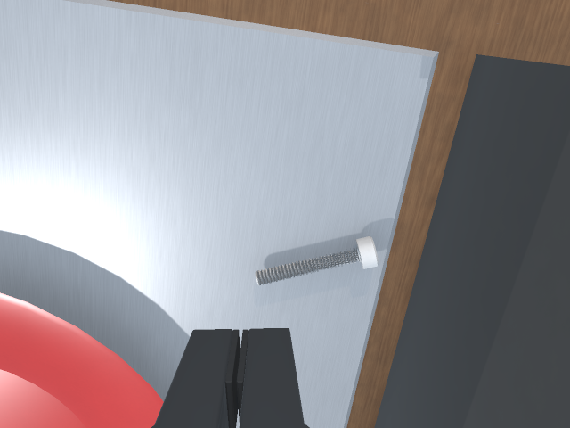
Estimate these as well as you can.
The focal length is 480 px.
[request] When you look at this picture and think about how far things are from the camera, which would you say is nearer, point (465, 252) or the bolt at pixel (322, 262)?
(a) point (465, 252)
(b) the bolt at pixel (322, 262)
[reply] (b) the bolt at pixel (322, 262)
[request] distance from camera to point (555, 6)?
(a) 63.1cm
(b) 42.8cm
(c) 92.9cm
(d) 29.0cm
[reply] (c) 92.9cm
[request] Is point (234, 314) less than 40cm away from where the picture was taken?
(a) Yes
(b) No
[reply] (a) Yes
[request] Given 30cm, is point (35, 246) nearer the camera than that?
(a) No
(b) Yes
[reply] (b) Yes
